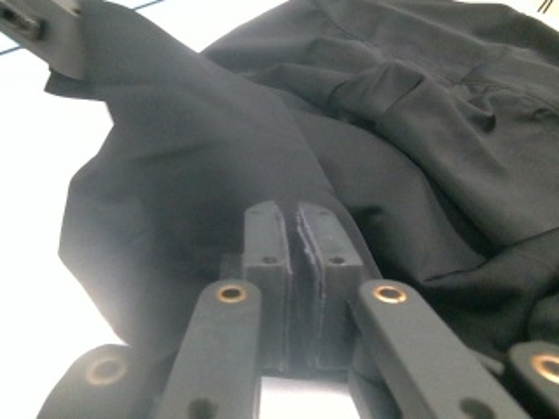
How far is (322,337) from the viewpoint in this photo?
77 millimetres

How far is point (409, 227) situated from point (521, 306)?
50mm

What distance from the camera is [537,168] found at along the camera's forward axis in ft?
0.720

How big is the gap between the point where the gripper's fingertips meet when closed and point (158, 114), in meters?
0.066

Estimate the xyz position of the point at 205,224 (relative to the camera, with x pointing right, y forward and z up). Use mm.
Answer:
(-28, 142, -6)

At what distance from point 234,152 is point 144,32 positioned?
52 mm

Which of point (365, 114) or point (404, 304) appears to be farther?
point (365, 114)

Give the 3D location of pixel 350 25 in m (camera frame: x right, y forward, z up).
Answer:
(0.059, 0.325, 0.156)

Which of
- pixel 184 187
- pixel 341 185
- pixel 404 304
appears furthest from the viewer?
pixel 341 185

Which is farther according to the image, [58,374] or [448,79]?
[448,79]

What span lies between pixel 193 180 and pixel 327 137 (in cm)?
7.7

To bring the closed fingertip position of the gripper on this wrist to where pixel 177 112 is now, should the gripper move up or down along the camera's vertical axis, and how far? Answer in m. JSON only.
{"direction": "up", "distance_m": 0.042}

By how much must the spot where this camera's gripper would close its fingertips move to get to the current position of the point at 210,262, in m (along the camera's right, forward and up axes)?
(-0.027, 0.028, -0.013)

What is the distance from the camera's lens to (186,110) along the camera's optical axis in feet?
0.451

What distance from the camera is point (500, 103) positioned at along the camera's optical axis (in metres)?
0.239

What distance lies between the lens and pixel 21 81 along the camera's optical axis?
0.890 feet

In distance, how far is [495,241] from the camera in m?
0.173

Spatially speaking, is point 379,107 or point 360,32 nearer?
point 379,107

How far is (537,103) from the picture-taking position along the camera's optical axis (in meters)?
0.238

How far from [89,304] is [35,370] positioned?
0.032m

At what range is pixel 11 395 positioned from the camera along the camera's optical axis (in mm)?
139

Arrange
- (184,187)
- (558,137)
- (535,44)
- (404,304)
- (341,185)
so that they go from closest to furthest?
(404,304) → (184,187) → (341,185) → (558,137) → (535,44)

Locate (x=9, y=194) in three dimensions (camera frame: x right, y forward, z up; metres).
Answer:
(-0.151, 0.201, 0.008)

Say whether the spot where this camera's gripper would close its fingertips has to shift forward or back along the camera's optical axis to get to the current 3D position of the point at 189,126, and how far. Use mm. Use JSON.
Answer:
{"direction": "forward", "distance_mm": 26}

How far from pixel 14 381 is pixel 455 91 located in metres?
0.283

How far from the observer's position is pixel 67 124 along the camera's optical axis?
240 mm

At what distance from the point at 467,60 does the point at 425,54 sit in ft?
0.095
